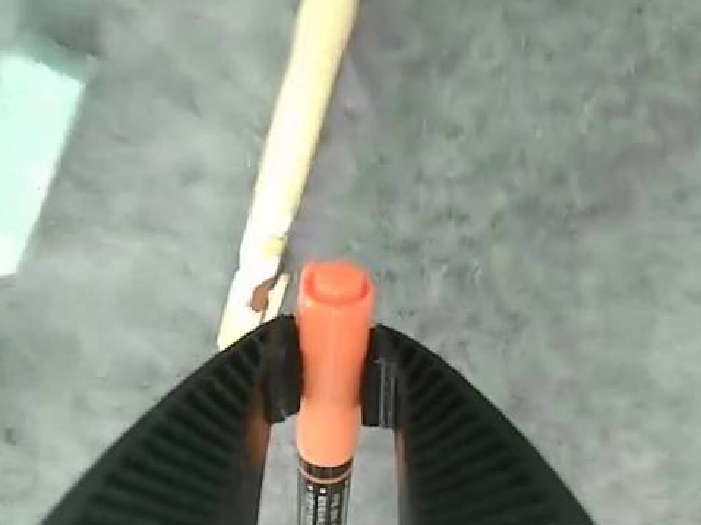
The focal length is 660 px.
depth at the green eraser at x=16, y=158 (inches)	6
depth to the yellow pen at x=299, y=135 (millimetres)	166
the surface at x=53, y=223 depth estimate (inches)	7
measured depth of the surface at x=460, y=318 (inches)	8
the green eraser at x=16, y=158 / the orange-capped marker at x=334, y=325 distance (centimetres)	10
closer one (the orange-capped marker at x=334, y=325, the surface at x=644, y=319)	orange-capped marker at x=334, y=325
